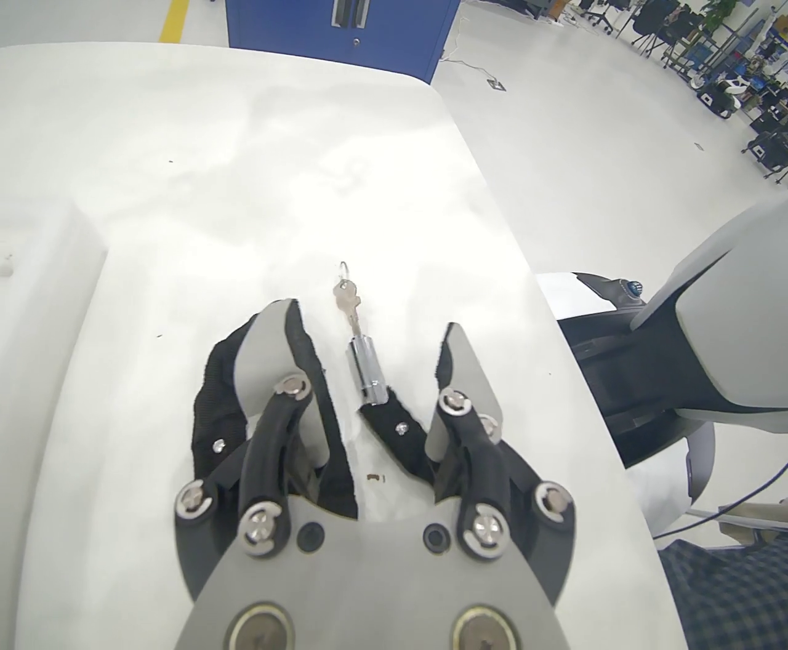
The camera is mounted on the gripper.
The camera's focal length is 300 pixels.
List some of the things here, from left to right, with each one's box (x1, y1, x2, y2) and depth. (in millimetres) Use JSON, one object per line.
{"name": "blue metal cabinet", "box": [226, 0, 459, 82], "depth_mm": 813}
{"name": "silver key", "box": [333, 278, 362, 336], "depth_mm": 235}

